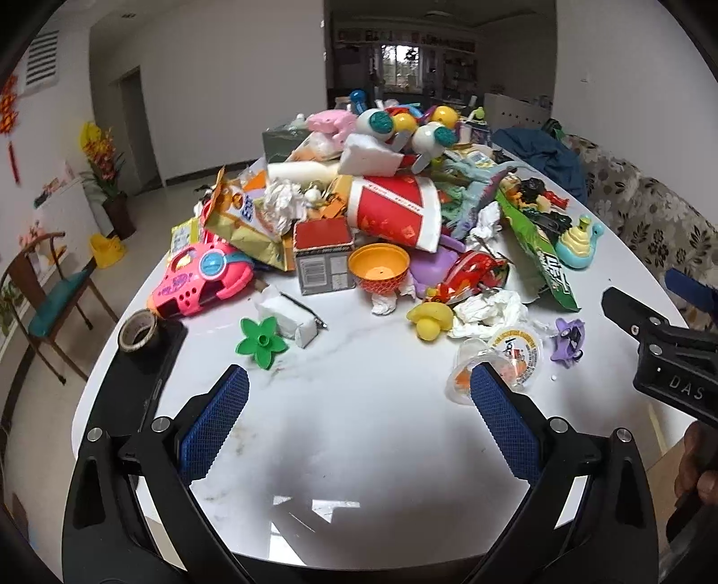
Should the pink toy go left or right if it is to be horizontally centred in this photo? right
Do you think the red paper cup is too wide for the gripper fingers if they open to 200 mm? (Y/N) N
quick one: does the red paper cup move right or left to get to the pink toy? left
